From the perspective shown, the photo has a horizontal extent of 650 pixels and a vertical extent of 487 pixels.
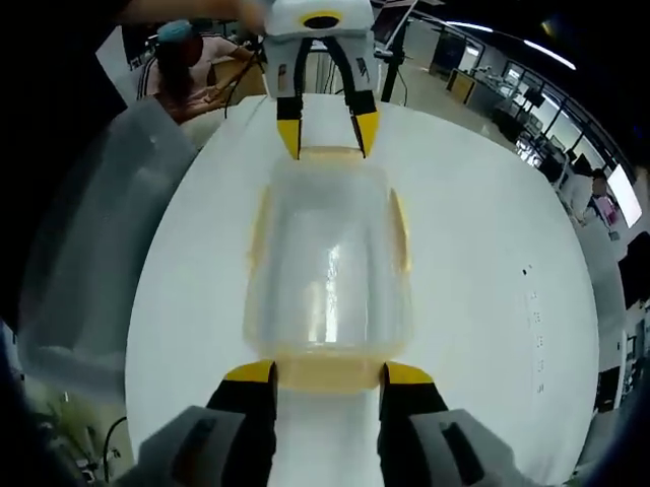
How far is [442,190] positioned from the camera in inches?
12.04

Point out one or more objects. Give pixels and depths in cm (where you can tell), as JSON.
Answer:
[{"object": "container", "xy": [326, 264], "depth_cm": 22.1}, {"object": "translucent bin", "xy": [96, 254]}, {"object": "seated person", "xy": [193, 71]}]

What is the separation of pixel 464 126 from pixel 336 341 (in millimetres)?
3289

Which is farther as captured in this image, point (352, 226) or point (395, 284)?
point (352, 226)

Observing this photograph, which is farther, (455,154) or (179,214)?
(455,154)

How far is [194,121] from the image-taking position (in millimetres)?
647

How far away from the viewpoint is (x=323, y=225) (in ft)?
0.795

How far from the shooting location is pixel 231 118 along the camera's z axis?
1.216 ft

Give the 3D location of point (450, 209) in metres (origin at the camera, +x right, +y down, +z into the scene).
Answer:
(0.196, -0.081, 0.288)

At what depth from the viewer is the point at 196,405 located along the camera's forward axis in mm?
147

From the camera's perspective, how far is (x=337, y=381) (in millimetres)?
111

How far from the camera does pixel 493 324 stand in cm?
21.0

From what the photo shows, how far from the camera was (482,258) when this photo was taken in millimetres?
254

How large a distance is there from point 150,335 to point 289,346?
0.168 meters

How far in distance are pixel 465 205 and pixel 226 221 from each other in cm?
36.7

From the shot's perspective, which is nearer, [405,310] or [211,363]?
[211,363]

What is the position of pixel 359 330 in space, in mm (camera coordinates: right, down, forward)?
(33, 66, 197)

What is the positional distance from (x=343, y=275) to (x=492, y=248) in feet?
0.830
